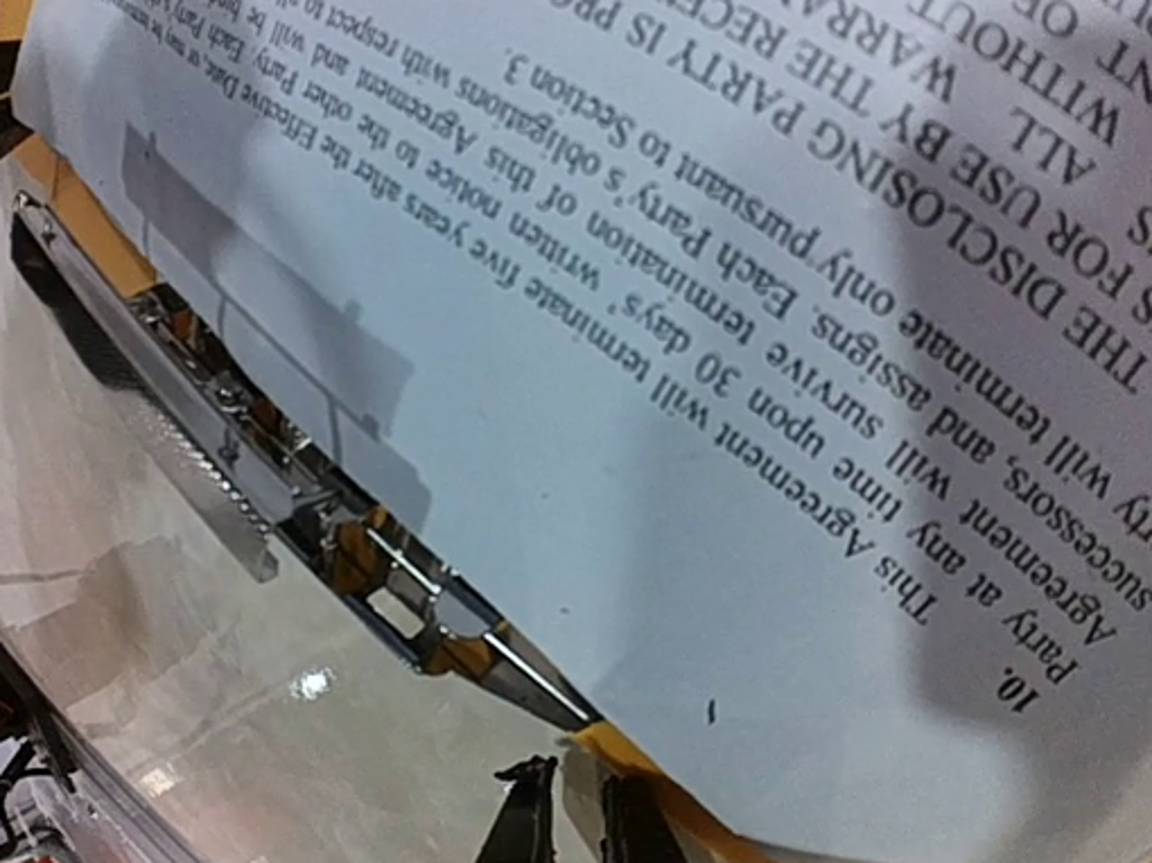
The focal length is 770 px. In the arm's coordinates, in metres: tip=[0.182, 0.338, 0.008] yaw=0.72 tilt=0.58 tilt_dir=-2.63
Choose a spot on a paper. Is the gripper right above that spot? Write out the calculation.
Paper: pixel (771, 260)
Going straight down, the gripper lands at: (595, 790)
Gap right in the picture: about 0.020 m
Gap up in the picture: about 0.071 m
Picture right, in the arm's axes = (cos(yaw), sin(yaw)) = (cos(0.72), sin(0.72)) = (0.752, 0.659)
Picture up, in the arm's axes = (-sin(yaw), cos(yaw)) = (-0.659, 0.752)
Move = gap right * picture right + gap up * picture up = 0.020 * (0.752, 0.659) + 0.071 * (-0.659, 0.752) = (-0.032, 0.067) m
Goal = tip + move = (0.182, 0.338) + (-0.032, 0.067) = (0.150, 0.405) m
Length of the move = sqrt((-0.032)^2 + 0.067^2) = 0.074 m
Lined up (within 0.02 m)? 0.074 >= 0.02, so no
